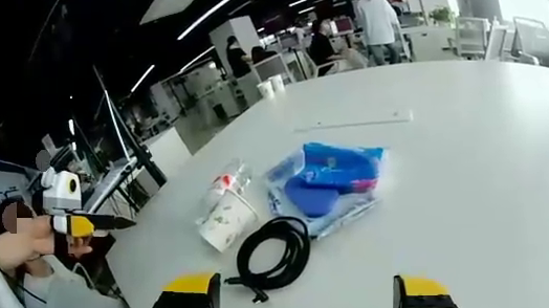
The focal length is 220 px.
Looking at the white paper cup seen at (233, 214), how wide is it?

Roughly 55 millimeters

